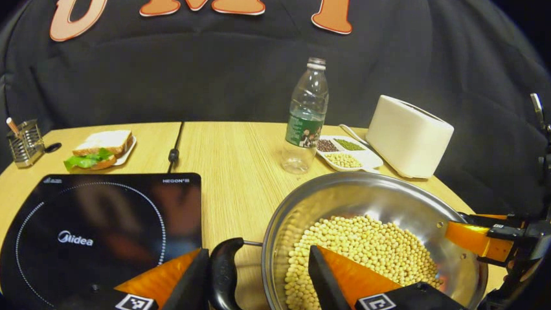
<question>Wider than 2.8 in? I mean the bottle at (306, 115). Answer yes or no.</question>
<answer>no</answer>
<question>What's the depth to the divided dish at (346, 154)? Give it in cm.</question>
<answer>I'd estimate 40.9 cm.</answer>
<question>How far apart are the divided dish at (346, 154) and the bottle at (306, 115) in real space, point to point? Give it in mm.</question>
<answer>I'd say 172 mm.</answer>
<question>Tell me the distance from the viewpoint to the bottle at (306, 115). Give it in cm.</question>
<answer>29.9 cm from the camera.</answer>
